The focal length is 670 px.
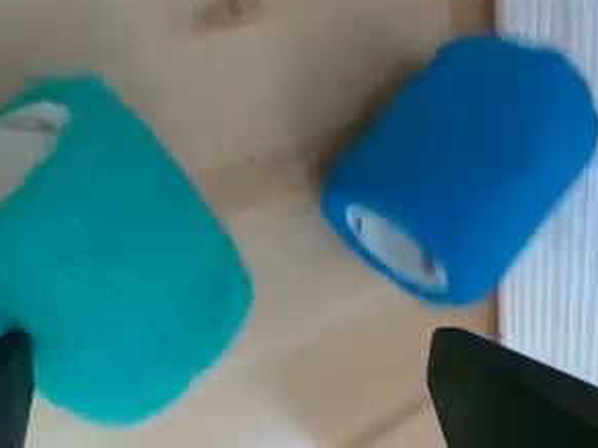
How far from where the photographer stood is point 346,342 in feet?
0.667

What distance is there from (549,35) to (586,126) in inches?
1.24

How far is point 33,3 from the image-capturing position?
0.413ft

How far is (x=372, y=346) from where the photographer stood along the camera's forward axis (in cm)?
21.1

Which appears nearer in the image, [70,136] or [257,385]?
[70,136]

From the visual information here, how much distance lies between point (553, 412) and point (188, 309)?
5.4 cm

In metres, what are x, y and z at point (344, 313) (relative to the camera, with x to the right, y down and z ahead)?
(0.012, 0.026, 0.199)

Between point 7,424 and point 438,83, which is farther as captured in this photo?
point 438,83

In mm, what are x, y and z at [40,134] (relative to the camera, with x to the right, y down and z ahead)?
(-42, -15, 106)

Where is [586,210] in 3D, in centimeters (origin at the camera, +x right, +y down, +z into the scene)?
(7.6, -0.3, 19.5)

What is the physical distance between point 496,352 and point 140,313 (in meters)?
0.053

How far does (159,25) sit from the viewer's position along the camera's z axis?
0.143 m

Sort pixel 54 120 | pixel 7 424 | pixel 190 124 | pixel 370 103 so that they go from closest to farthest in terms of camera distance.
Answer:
pixel 7 424 → pixel 54 120 → pixel 190 124 → pixel 370 103

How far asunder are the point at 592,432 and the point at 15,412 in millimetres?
73

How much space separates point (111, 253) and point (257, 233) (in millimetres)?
75

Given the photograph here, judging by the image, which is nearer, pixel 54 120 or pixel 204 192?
pixel 54 120

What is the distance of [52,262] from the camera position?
0.316 ft

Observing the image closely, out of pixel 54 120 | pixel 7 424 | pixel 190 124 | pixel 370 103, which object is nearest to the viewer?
pixel 7 424

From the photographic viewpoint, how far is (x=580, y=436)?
0.266 ft

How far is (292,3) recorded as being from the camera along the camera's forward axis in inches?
6.35

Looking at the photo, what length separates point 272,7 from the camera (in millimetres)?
158

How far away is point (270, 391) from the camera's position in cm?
19.1

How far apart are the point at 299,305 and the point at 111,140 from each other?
94 millimetres
